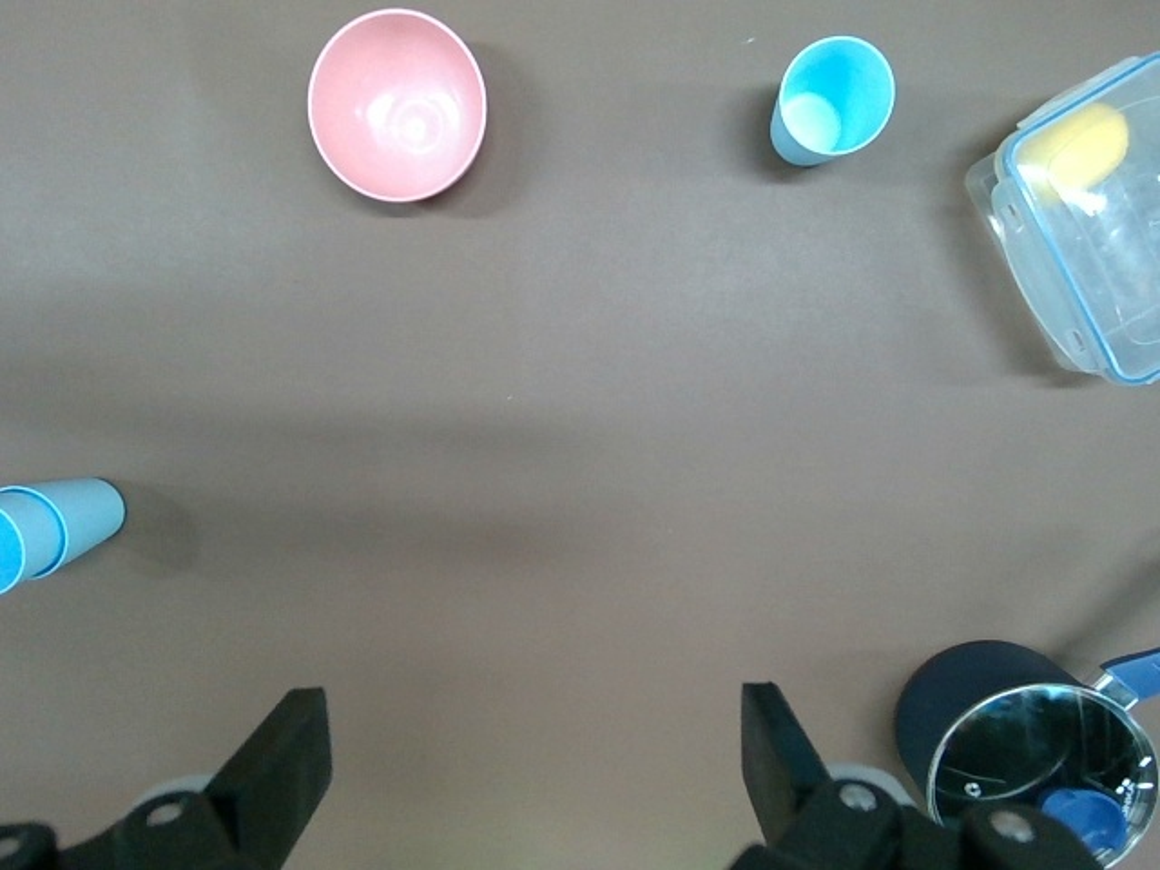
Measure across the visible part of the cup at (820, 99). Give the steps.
True size ≈ 8.4 cm
Opposite edges: (779, 88), (886, 117)
Size in the image = √((886 - 779)² + (117 - 88)²) = 111 px
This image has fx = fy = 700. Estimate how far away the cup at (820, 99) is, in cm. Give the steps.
Distance = focal length · true size / size in the image = 700 · 8.4 / 111 = 53.0 cm
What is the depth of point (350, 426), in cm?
60.5
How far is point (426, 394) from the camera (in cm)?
59.7
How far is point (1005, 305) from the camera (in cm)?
56.2
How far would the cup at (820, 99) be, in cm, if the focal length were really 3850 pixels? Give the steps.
Distance = focal length · true size / size in the image = 3850 · 8.4 / 111 = 291.4 cm
